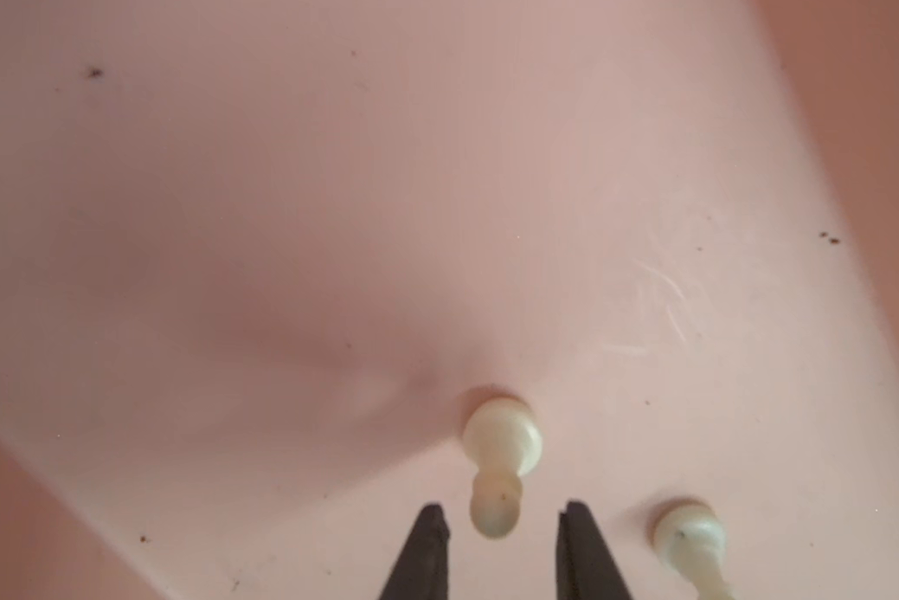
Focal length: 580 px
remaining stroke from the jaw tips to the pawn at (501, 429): 2.2cm
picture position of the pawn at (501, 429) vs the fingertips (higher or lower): higher
